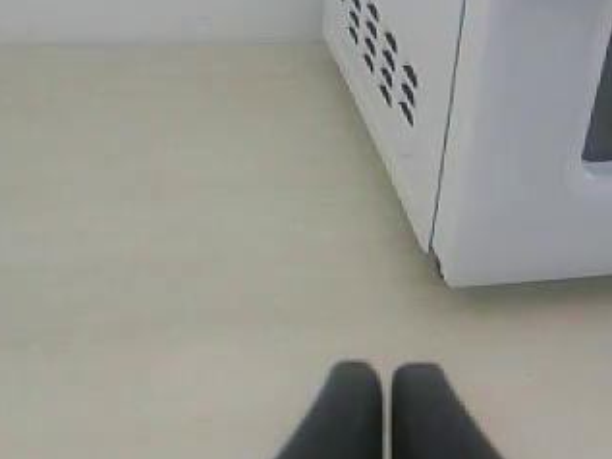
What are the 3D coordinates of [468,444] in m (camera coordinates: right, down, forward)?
(0.016, 0.021, 0.091)

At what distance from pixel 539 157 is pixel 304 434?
0.996 feet

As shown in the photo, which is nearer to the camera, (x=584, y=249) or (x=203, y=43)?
(x=584, y=249)

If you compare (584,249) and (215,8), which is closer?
(584,249)

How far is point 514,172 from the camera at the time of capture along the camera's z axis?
14.93 inches

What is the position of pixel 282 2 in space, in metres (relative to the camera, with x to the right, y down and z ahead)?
(-0.015, -0.151, 0.636)

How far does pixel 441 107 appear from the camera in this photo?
1.298ft

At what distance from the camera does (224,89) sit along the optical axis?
598 millimetres

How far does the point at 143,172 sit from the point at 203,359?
153mm

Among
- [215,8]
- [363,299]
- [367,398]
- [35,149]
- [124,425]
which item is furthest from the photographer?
[215,8]

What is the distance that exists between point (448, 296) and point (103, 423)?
0.16m

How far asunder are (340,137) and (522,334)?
0.623 feet

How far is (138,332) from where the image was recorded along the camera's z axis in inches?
15.99

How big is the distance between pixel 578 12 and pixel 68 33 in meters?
0.38

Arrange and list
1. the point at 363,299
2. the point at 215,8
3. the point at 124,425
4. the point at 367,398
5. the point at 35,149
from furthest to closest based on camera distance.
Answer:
1. the point at 215,8
2. the point at 35,149
3. the point at 363,299
4. the point at 124,425
5. the point at 367,398

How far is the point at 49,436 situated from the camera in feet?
1.17

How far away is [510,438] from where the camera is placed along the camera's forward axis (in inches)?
14.06

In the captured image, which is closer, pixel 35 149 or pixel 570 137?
pixel 570 137

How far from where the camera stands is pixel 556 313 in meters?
0.42

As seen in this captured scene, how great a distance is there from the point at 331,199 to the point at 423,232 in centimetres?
7.7

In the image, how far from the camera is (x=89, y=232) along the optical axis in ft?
1.53

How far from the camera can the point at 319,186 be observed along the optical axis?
50.8 cm

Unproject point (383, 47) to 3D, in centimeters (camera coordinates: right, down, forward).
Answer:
(4.0, -9.4, 48.7)
